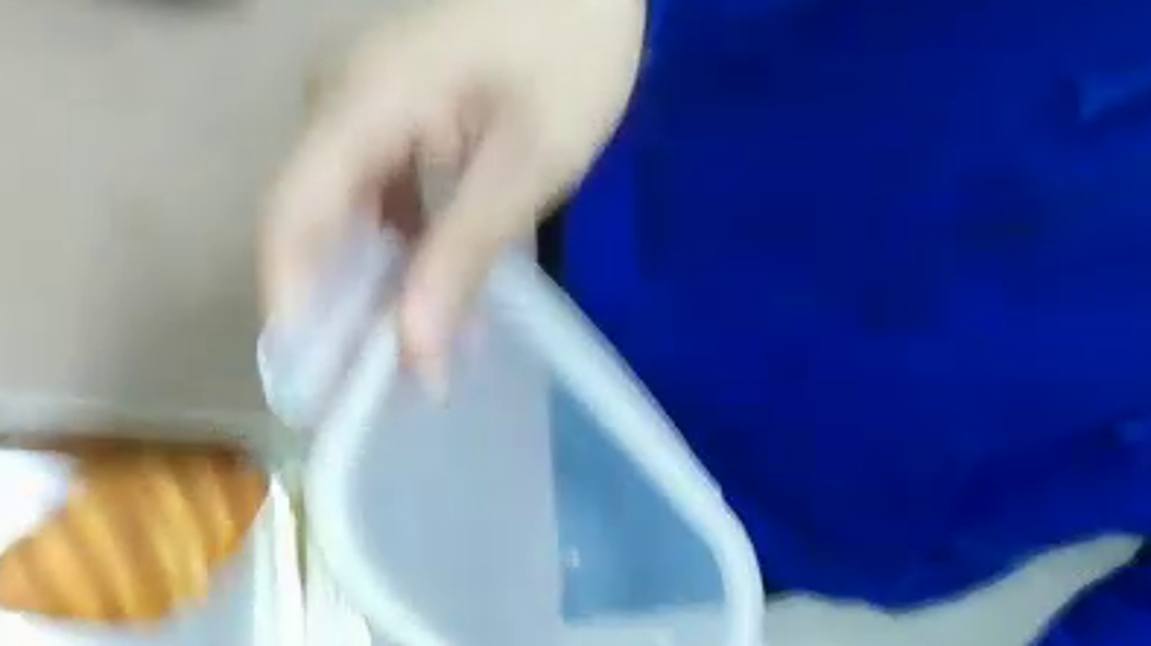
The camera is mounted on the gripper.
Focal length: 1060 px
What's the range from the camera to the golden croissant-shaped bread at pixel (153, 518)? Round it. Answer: 44 centimeters
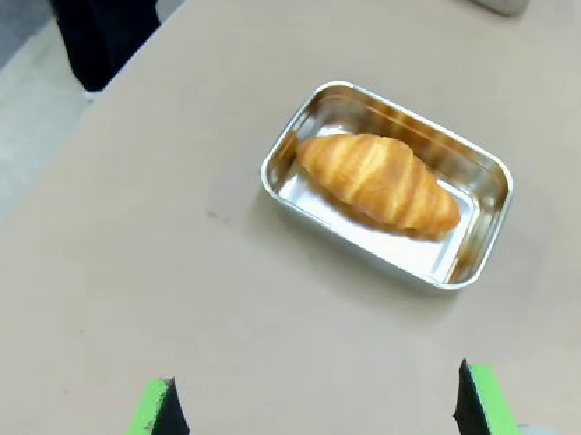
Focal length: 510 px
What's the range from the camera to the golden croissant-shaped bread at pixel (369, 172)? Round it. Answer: 40 centimeters
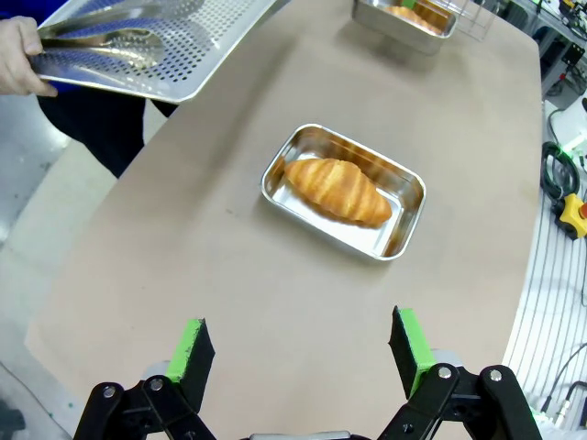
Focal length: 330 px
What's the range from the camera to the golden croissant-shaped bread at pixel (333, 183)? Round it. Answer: 40 centimeters
